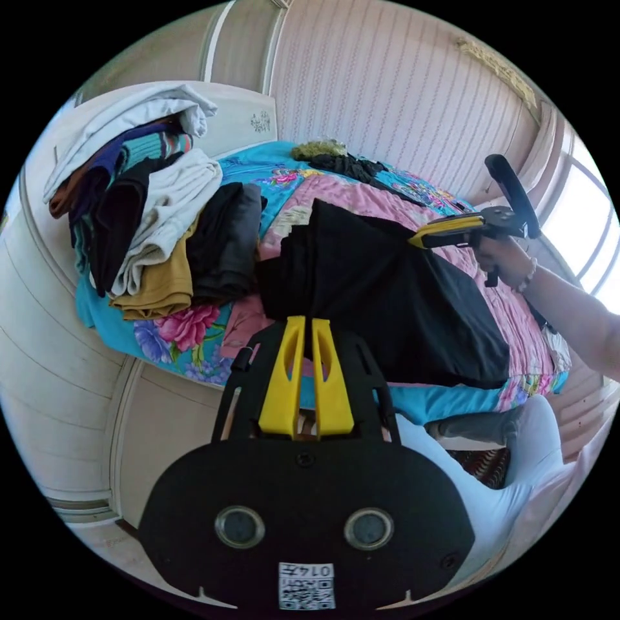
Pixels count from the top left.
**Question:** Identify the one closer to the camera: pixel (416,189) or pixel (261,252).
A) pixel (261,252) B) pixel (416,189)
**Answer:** A) pixel (261,252)

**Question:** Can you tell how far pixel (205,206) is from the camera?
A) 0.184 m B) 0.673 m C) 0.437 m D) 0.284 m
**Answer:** D) 0.284 m

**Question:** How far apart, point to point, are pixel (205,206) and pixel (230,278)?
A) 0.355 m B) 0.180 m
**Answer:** B) 0.180 m

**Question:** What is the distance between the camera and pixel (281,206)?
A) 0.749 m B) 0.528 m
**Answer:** B) 0.528 m

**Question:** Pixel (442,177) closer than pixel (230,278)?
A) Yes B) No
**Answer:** B) No

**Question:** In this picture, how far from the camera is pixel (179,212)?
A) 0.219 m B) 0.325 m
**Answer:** A) 0.219 m

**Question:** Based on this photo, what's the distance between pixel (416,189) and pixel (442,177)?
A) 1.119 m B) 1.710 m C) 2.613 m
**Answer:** A) 1.119 m

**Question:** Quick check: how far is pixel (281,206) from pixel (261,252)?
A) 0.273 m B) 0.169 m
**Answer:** A) 0.273 m

